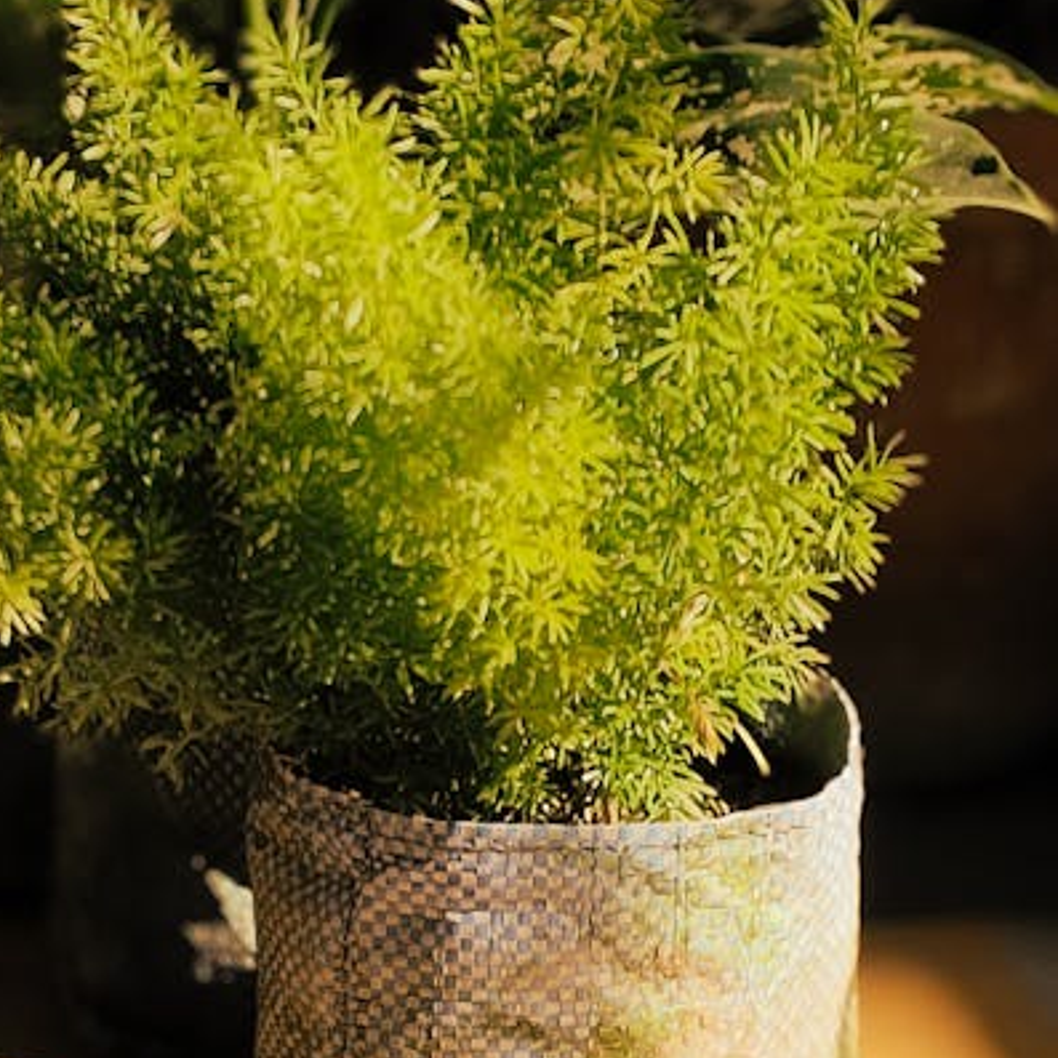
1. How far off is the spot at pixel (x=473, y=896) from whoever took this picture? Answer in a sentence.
In camera coordinates, the spot at pixel (x=473, y=896) has a depth of 118.5 cm.
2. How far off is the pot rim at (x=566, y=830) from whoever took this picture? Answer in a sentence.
In camera coordinates, the pot rim at (x=566, y=830) has a depth of 118.5 cm.
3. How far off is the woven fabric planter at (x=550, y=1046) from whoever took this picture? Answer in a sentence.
In camera coordinates, the woven fabric planter at (x=550, y=1046) has a depth of 119.2 cm.
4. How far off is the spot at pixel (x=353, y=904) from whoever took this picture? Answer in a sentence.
In camera coordinates, the spot at pixel (x=353, y=904) has a depth of 120.1 cm.
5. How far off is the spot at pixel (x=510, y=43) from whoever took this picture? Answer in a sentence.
In camera coordinates, the spot at pixel (x=510, y=43) has a depth of 118.0 cm.
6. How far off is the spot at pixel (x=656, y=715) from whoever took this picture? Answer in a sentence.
In camera coordinates, the spot at pixel (x=656, y=715) has a depth of 121.1 cm.
